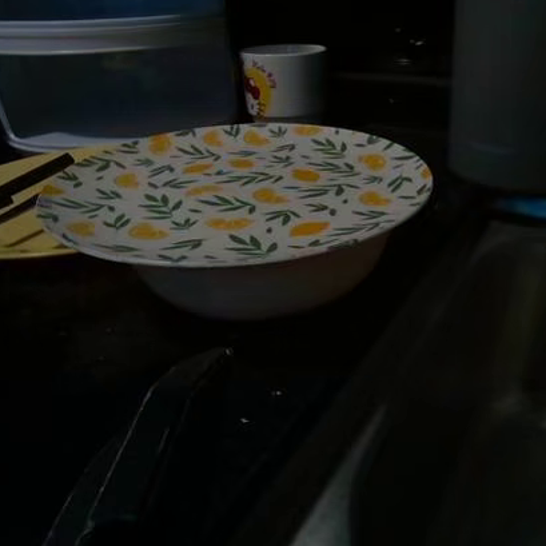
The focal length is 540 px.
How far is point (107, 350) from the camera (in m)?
0.240
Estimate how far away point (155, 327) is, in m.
0.257
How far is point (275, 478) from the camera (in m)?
0.186
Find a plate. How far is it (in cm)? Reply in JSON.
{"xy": [254, 192], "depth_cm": 28.0}
